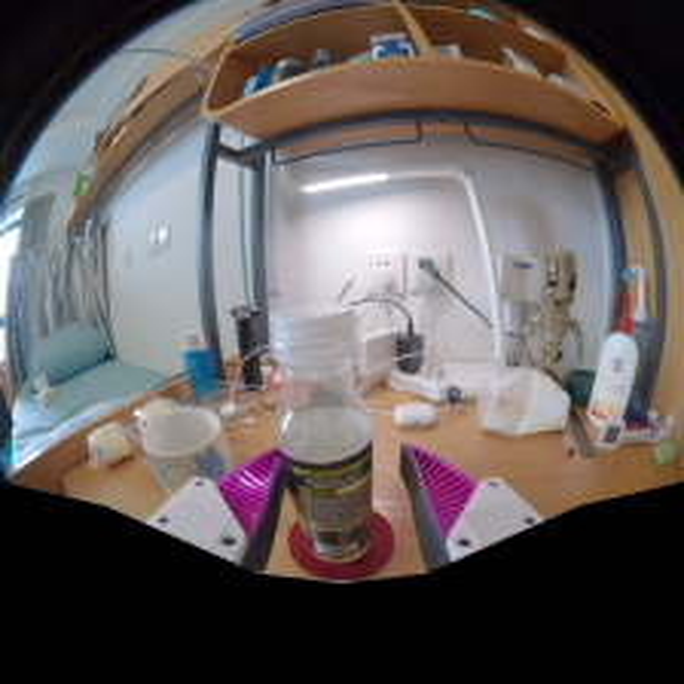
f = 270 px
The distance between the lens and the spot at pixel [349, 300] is 57.0 cm.
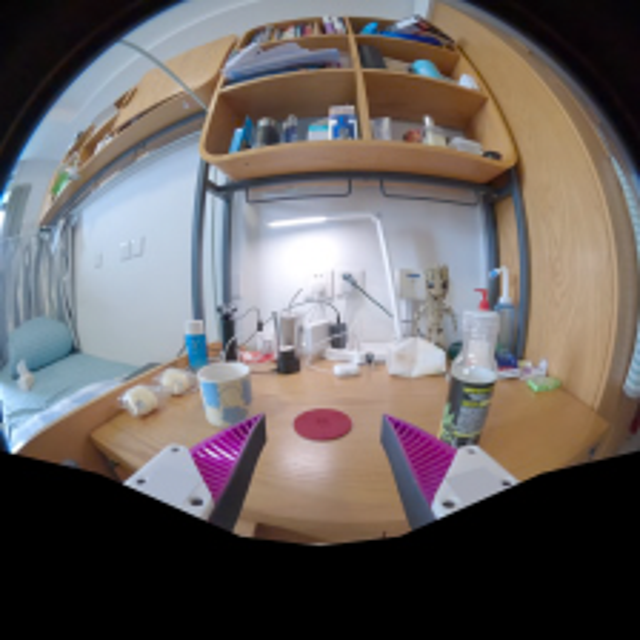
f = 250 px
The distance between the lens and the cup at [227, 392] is 31.9 cm.
